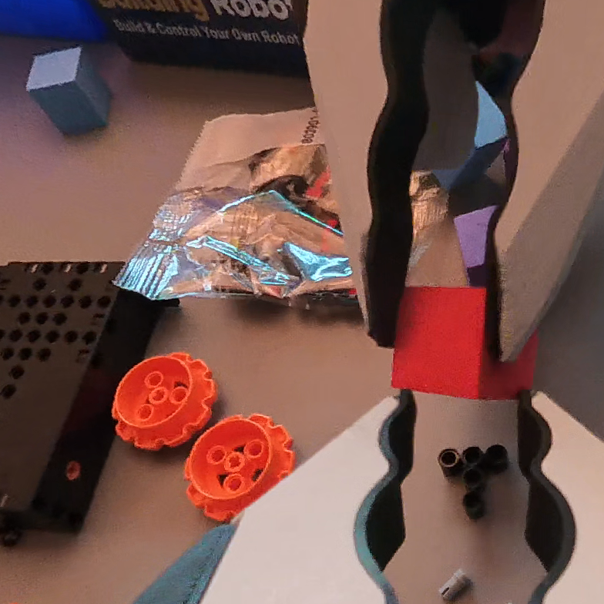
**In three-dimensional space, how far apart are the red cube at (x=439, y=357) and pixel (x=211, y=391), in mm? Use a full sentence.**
The actual distance between the red cube at (x=439, y=357) and pixel (x=211, y=391) is close to 131 mm.

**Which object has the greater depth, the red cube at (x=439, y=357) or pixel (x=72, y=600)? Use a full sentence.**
For the red cube at (x=439, y=357) versus pixel (x=72, y=600), the deeper object is pixel (x=72, y=600).

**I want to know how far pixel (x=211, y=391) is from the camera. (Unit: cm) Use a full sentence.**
The camera is separated from pixel (x=211, y=391) by 24.9 cm.

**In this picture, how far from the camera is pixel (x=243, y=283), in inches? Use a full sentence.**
The depth of pixel (x=243, y=283) is 10.3 in.

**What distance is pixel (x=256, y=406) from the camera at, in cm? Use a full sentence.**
Pixel (x=256, y=406) is at a depth of 24.8 cm.

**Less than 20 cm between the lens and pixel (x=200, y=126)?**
No

